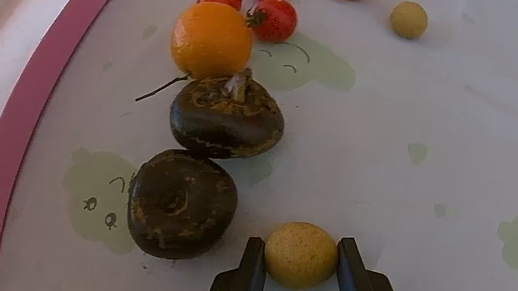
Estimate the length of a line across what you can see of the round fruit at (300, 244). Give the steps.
Actual size ≈ 2.6 cm
Edge pixels: (298, 221), (304, 288)
Apparent size = √((304 − 298)² + (288 − 221)²) = 67 px
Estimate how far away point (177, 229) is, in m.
0.106
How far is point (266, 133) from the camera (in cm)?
12.4
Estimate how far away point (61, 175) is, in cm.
13.0
